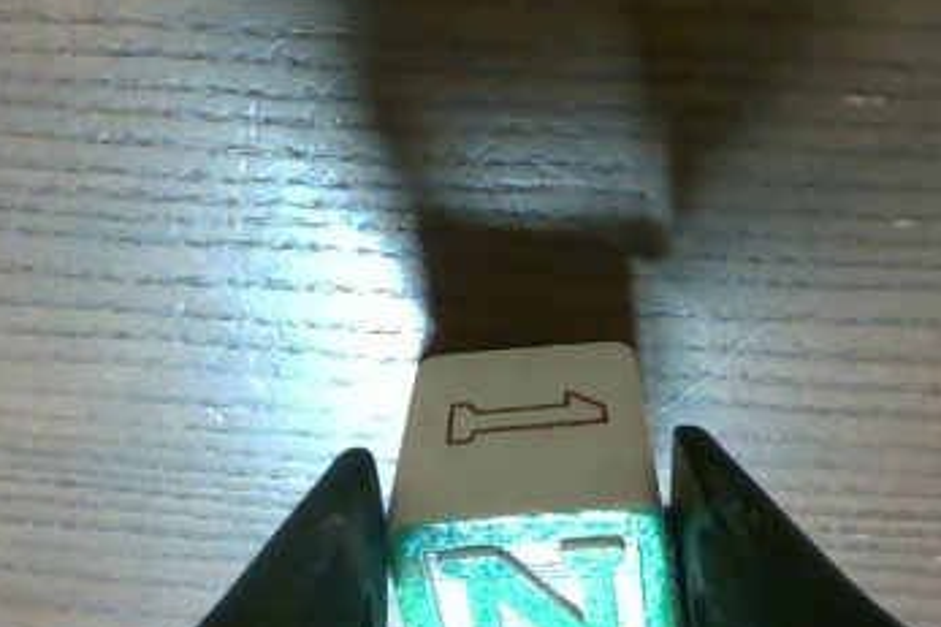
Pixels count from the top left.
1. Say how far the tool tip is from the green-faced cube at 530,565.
Something like 0.7 cm.
